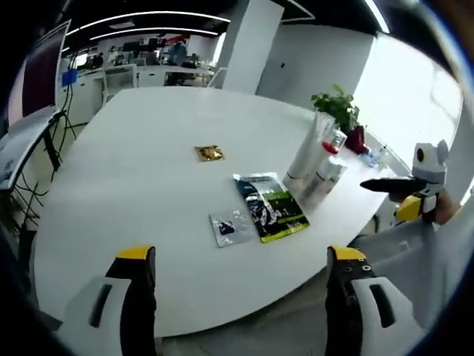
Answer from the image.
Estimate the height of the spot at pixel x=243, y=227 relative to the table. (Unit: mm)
Its height is 0mm.
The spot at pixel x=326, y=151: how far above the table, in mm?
Its height is 119mm.
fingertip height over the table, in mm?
The tips are 102mm up.
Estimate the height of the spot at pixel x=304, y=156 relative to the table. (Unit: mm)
It's 92mm up.
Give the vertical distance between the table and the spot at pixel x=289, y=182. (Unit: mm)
It's 20mm up.
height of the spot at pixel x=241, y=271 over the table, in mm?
It's 0mm up.
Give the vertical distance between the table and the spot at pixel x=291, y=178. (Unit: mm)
Its height is 31mm.
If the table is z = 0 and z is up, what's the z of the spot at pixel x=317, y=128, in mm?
Its height is 158mm.
